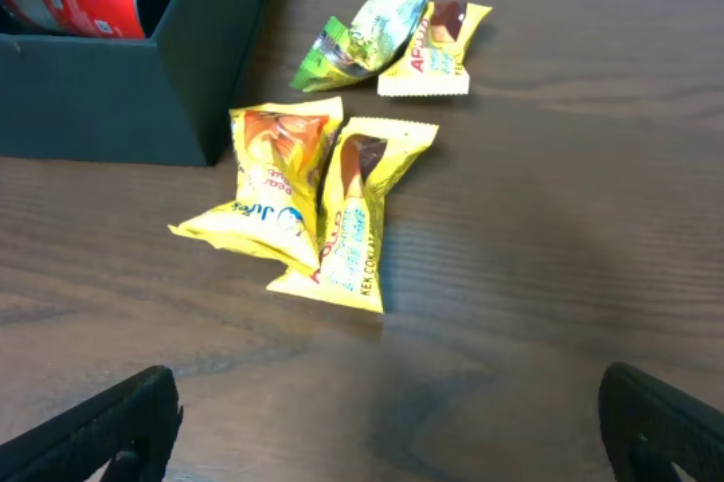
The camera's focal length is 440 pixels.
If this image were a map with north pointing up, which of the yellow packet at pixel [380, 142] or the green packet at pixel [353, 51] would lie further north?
the green packet

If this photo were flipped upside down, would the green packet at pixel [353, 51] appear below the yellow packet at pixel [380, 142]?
yes

